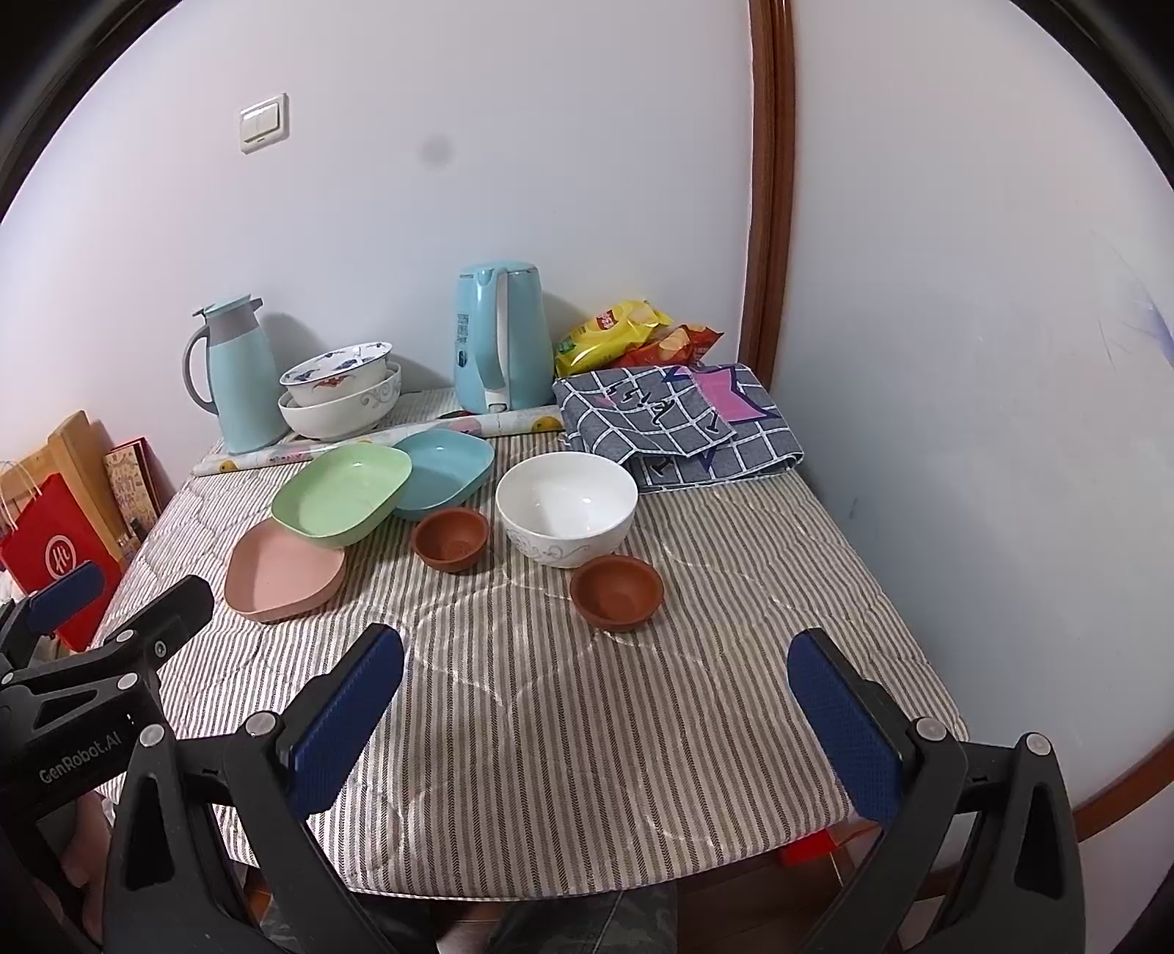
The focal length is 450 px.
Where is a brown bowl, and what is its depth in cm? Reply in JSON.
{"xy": [617, 594], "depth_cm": 36.3}
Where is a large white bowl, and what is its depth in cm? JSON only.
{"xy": [564, 505], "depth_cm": 43.2}
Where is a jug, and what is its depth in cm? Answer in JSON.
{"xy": [503, 369], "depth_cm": 55.5}
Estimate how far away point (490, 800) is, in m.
0.237
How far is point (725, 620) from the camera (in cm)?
35.1
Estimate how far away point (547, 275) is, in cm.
64.4
